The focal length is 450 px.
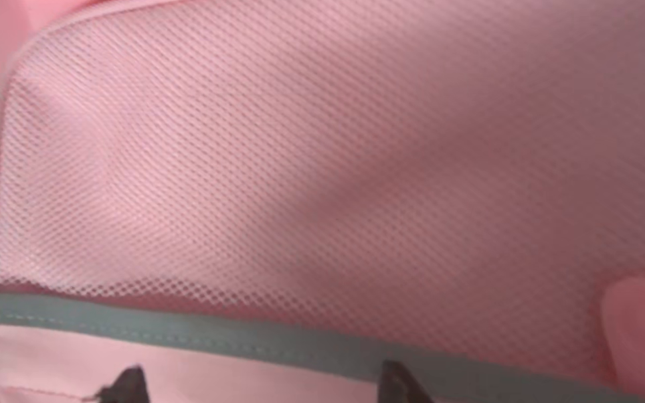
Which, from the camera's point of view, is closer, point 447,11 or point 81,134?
point 447,11

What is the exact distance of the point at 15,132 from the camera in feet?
0.430

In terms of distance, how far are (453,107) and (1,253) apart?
141 mm

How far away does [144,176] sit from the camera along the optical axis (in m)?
0.124

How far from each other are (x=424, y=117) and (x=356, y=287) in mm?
40

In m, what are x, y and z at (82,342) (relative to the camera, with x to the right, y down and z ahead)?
(-0.071, 0.038, 0.127)

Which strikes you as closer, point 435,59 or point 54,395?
point 435,59

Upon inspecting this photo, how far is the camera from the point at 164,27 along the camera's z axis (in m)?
0.119

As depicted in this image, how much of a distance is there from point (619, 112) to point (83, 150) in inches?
5.30

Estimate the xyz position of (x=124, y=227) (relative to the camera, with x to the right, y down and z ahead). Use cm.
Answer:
(-5.9, 0.7, 12.8)

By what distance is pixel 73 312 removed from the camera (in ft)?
0.420

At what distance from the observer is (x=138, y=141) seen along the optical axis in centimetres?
12.4

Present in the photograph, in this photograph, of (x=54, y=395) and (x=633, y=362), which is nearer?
(x=633, y=362)

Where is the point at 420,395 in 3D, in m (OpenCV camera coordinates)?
(0.017, 0.034, 0.094)

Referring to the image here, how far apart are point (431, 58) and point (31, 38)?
12.2cm

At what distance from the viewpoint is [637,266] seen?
0.099m

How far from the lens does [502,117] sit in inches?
4.03

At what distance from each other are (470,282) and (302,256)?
0.038m

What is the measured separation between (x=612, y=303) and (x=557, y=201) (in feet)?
0.067

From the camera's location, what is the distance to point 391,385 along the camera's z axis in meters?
0.099

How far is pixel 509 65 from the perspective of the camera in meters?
0.100
